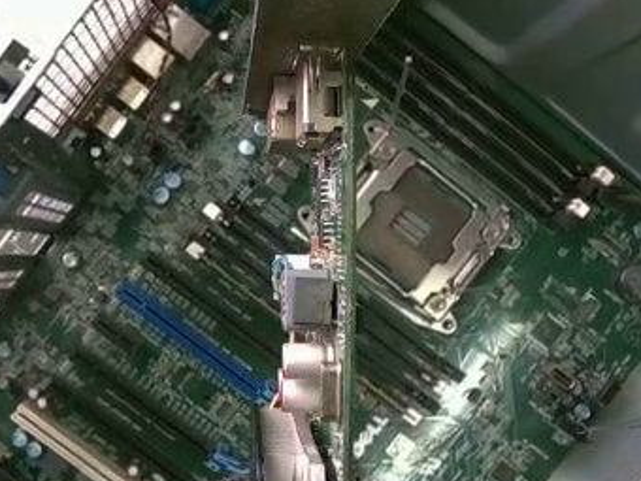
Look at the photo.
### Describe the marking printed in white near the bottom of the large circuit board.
It is a white Dell logo printed on the board.

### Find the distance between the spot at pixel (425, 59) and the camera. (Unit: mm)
Close to 393 millimeters.

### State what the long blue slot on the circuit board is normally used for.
It is normally used for plugging an expansion card into the board.

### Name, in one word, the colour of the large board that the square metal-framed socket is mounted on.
Green

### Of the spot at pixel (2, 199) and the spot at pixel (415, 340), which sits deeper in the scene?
The spot at pixel (415, 340) is deeper.

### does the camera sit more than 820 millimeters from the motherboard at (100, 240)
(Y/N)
N

